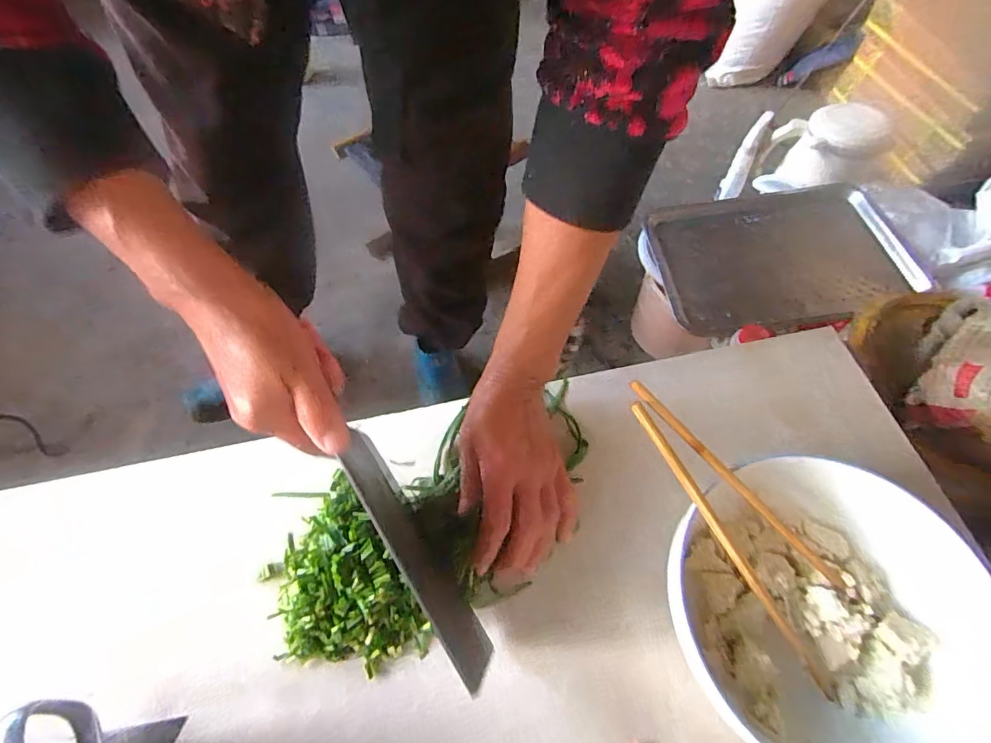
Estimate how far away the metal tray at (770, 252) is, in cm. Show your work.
Edges: (661, 281), (904, 244)
Physical span ≈ 39.2 cm
Span in the image = √((904 - 661)² + (281 - 244)²) = 246 px
Focal length ≈ 480 px
Distance = focal length × physical span / span in the image = 480 × 39.2 / 246 = 76.5 cm
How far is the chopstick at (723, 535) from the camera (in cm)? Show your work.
Edges: (633, 403), (834, 699)
Physical span ≈ 23.1 cm
Span in the image = √((834 - 633)² + (699 - 403)²) = 358 px
Distance = focal length × physical span / span in the image = 480 × 23.1 / 358 = 31.0 cm
